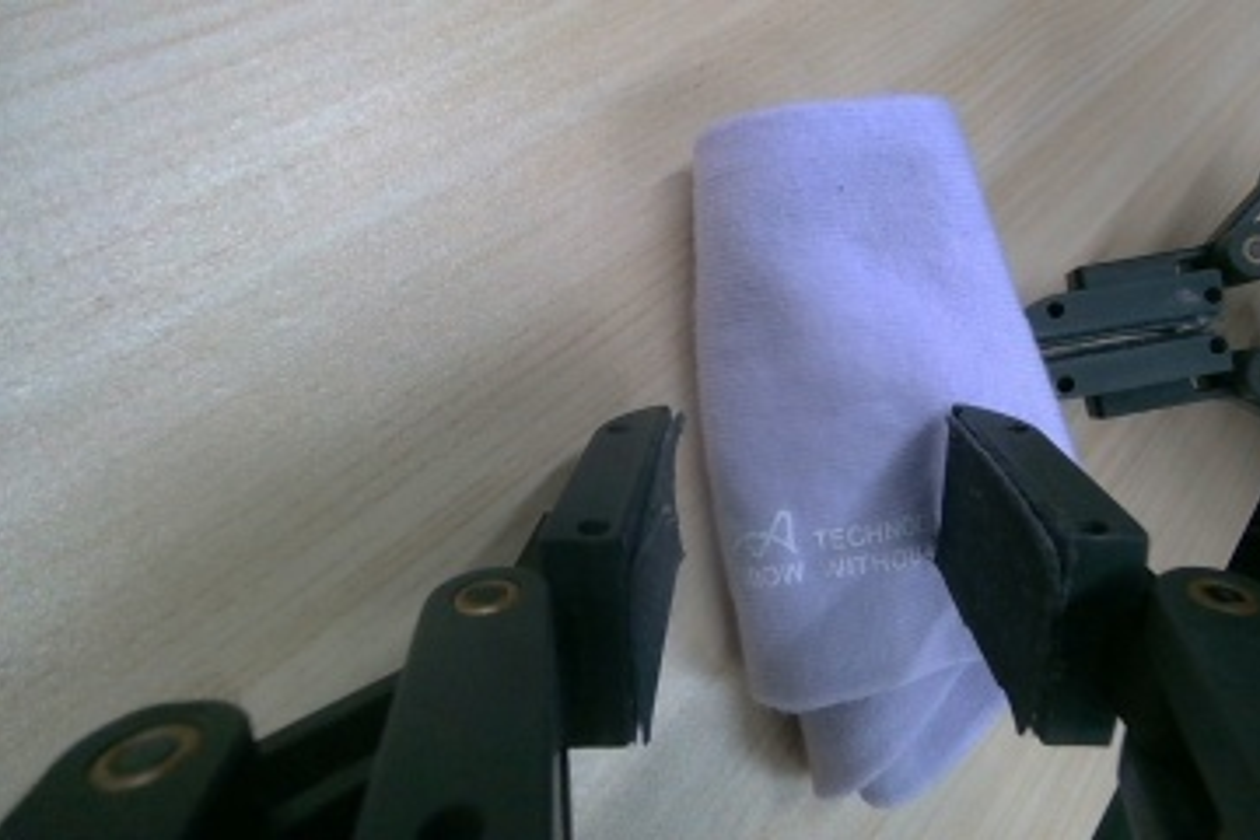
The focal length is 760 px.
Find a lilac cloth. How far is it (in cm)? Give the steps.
Position in the image: (866, 330)
Edge pixels: (838, 103), (935, 779)
Size in the image = sqrt((935 - 838)**2 + (779 - 103)**2) = 683 px
Actual size ~ 8.9 cm
Depth = focal length * actual size / size in the image = 760 * 8.9 / 683 = 9.9 cm
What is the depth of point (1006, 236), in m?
0.168
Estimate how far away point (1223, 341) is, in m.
0.134
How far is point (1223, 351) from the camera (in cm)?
13.5
